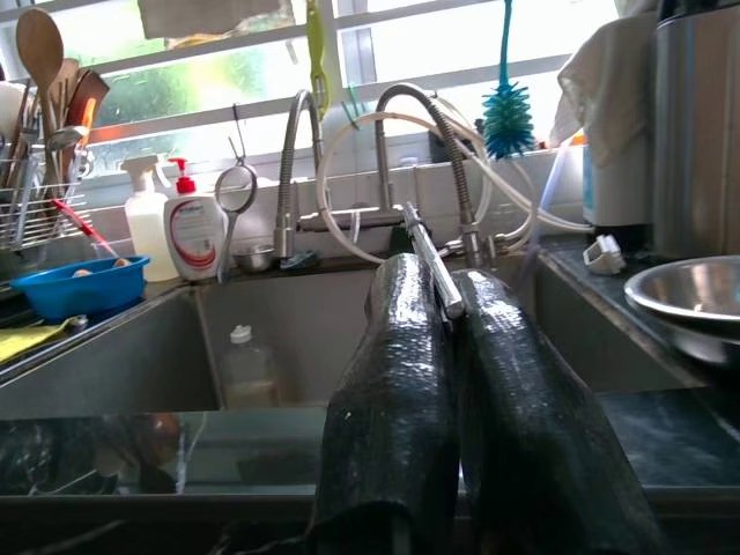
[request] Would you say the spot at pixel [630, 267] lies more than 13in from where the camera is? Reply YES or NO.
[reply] YES
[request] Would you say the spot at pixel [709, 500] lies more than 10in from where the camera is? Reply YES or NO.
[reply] NO
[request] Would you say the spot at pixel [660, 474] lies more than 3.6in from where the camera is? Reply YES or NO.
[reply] YES
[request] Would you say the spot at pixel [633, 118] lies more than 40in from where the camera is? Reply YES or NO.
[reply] NO
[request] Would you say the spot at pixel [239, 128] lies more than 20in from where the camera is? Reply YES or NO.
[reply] YES
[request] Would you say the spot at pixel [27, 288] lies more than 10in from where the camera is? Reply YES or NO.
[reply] YES
